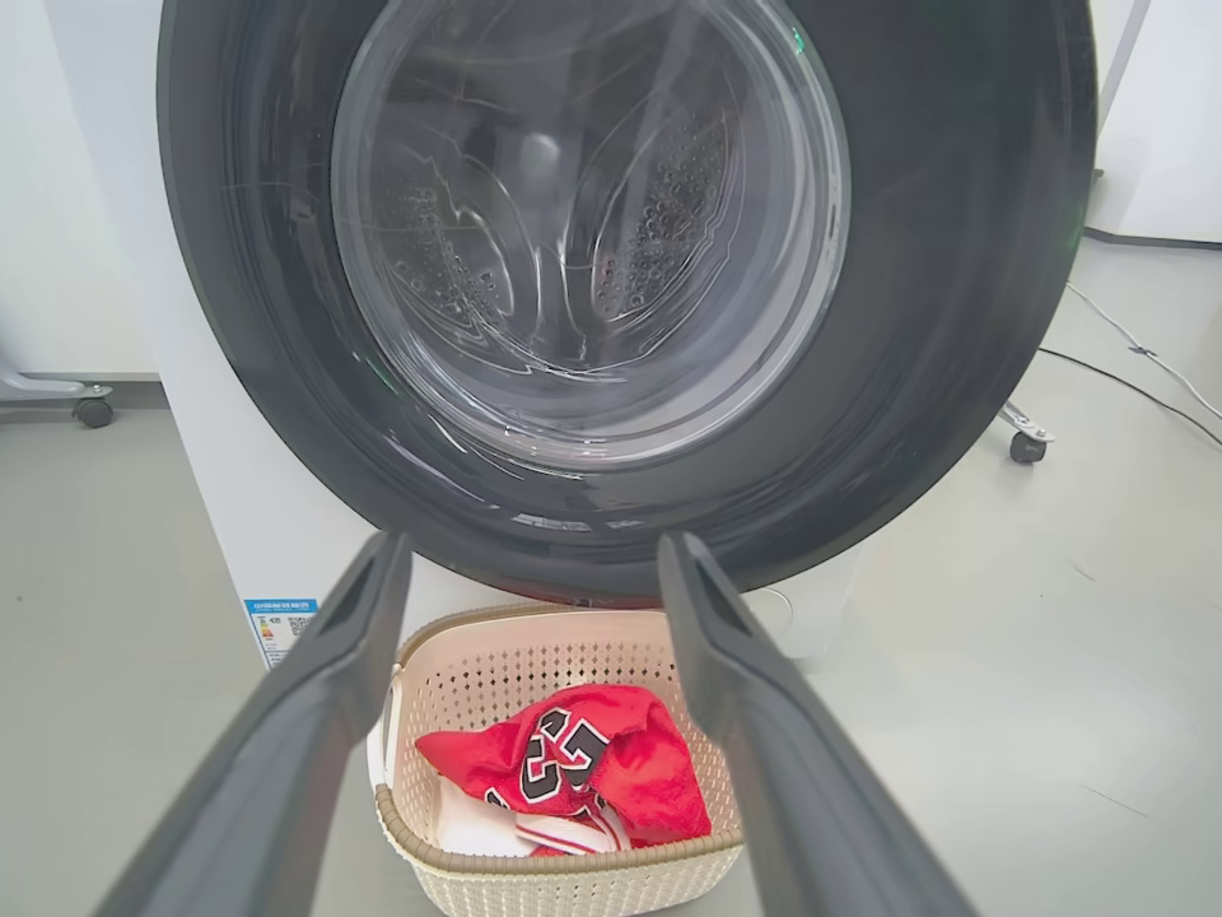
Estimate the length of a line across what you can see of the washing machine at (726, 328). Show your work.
True span ~ 53.6 cm
Endpoints: (144, 328), (1044, 328)
Apparent span = 1044 - 144 = 900 px
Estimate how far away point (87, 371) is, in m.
1.064
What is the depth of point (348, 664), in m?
0.078
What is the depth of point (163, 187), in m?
0.357
